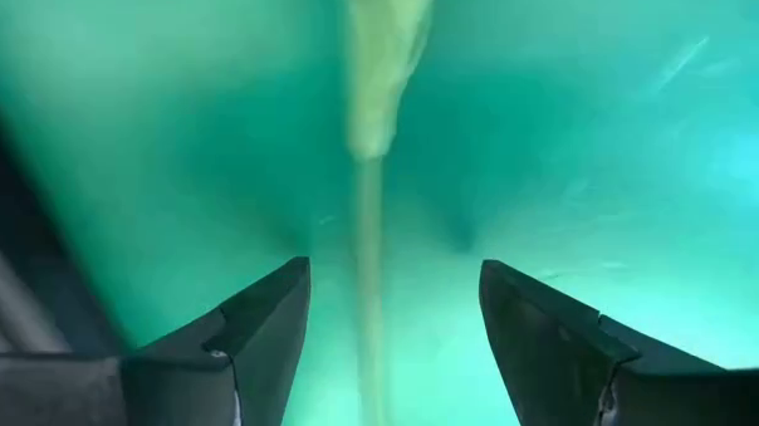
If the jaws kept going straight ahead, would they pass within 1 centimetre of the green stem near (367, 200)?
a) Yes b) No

b

